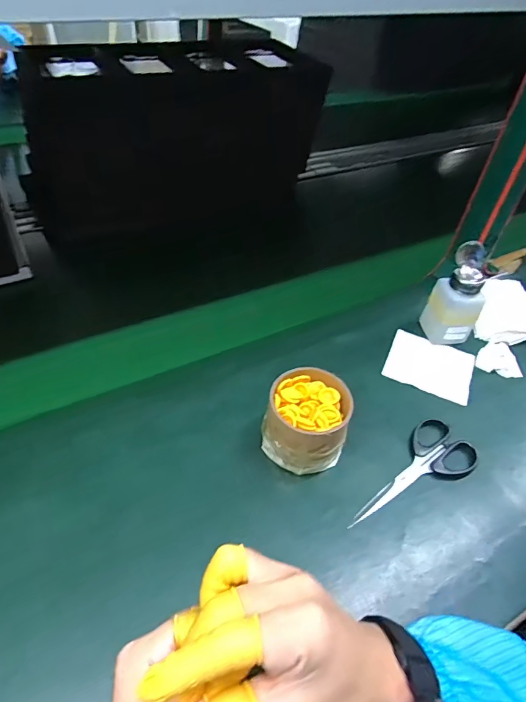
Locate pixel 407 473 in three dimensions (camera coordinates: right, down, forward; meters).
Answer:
(0.149, 0.126, 0.446)

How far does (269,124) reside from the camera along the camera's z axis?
760 mm

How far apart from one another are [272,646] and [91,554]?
0.228 m

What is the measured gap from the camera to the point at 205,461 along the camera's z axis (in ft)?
1.444

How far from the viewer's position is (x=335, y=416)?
0.419 meters

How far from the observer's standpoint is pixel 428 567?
0.389 m

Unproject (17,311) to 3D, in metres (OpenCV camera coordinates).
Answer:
(-0.435, -0.071, 0.766)

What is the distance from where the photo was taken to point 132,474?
1.416 ft

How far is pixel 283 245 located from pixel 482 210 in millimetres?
372

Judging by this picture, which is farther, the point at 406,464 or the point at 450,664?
the point at 406,464

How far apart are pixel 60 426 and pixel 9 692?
256mm

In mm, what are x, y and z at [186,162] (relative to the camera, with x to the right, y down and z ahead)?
(-139, -342, 782)

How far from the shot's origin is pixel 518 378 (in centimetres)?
54.8

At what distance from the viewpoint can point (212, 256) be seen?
2.769 feet

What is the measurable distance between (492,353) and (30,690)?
0.579 m

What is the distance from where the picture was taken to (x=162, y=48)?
690 mm

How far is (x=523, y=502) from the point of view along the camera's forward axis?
1.437 ft

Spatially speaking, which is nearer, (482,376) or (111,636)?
(111,636)

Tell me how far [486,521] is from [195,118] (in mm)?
736

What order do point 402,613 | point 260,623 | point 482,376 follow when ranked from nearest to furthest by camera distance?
1. point 260,623
2. point 402,613
3. point 482,376

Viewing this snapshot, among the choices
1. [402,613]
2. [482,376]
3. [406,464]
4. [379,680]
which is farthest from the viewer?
[482,376]

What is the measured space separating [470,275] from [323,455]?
0.954 ft
